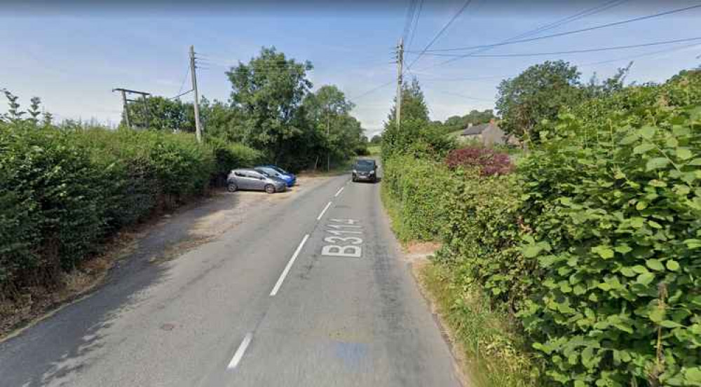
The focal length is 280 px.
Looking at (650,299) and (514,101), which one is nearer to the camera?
(650,299)

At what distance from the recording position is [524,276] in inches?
120

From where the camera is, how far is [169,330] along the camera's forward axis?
4.11 m

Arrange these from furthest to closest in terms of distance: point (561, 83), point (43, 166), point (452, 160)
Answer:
point (561, 83) → point (452, 160) → point (43, 166)

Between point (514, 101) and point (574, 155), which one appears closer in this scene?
point (574, 155)

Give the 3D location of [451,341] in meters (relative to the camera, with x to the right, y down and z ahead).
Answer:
(1.42, 2.08, 4.00)

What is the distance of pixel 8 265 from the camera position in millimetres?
4379

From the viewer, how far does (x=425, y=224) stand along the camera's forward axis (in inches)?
301

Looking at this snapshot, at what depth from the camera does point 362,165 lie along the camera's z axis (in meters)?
23.7

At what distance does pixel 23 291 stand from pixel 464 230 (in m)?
7.36

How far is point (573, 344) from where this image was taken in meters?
1.84

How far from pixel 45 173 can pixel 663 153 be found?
806 centimetres

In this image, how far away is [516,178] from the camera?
3.17m

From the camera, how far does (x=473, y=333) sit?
373 centimetres

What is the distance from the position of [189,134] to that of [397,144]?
12526 mm

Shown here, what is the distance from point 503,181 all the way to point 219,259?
6.38m

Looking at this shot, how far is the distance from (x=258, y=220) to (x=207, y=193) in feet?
23.9

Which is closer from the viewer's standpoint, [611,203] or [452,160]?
[611,203]

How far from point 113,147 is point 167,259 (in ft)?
14.8

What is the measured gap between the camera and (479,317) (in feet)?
12.4

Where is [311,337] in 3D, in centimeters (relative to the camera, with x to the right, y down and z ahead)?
(-55, 204, 400)

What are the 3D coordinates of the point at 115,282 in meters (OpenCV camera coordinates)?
(-4.76, 1.80, 5.75)

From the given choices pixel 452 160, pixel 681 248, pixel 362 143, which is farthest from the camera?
pixel 362 143
